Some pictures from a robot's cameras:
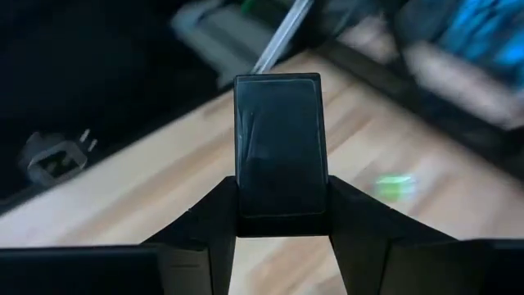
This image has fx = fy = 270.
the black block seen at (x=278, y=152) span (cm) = 5.9
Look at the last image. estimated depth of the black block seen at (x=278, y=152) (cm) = 9.6
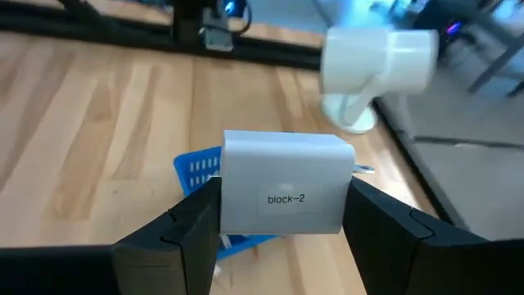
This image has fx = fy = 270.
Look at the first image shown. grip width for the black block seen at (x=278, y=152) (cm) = 3.3
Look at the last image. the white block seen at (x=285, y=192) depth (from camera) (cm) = 9.2
